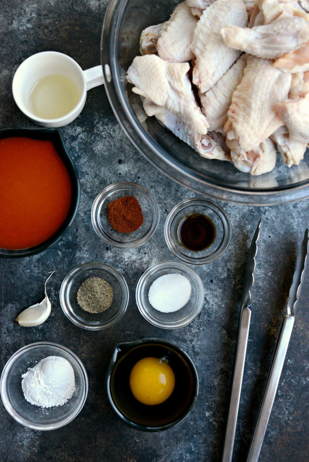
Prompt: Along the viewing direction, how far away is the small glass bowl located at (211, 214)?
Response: 47.2cm.

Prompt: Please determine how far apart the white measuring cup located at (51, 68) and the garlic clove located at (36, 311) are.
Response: 21.5cm.

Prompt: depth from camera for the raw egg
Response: 45.0cm.

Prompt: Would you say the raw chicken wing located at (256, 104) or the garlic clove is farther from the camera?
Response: The garlic clove.

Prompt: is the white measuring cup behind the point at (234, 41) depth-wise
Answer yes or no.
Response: Yes.

